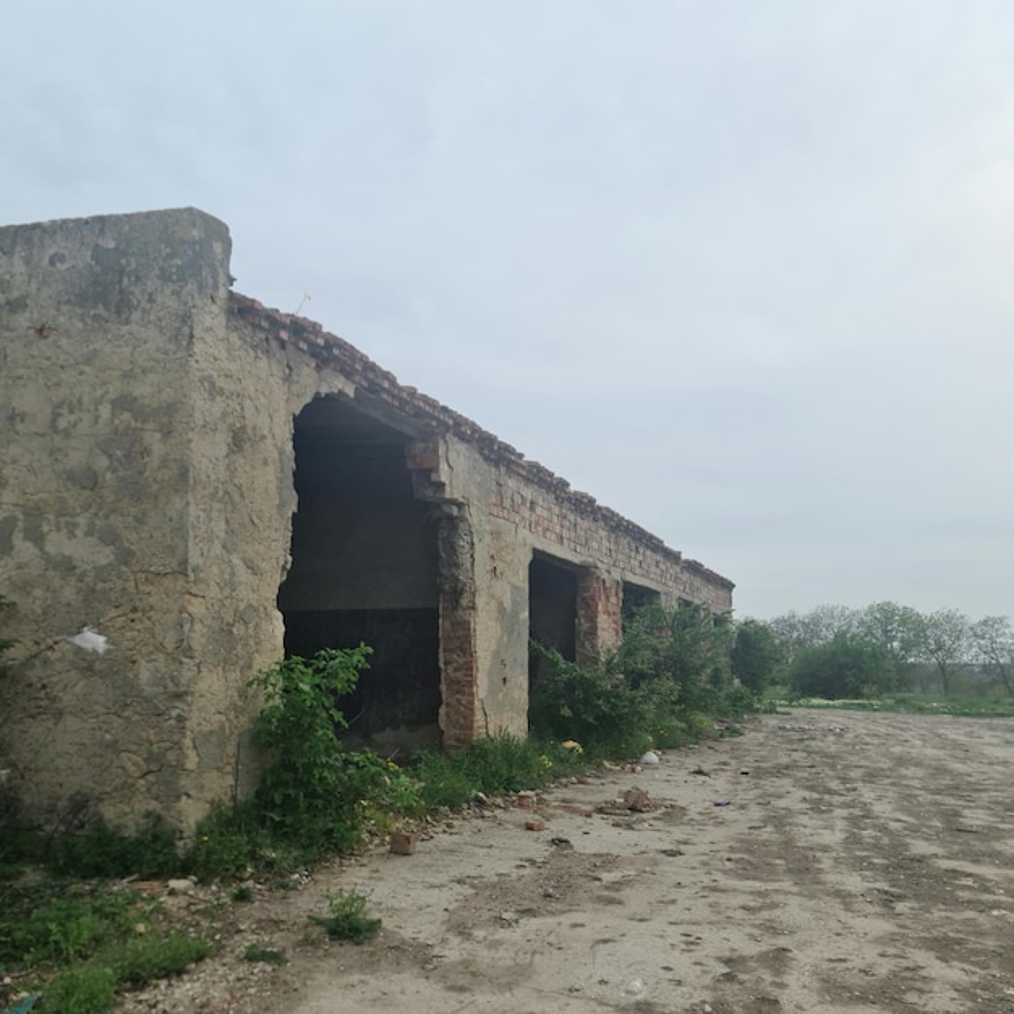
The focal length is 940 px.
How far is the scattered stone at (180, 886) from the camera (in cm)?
476.6
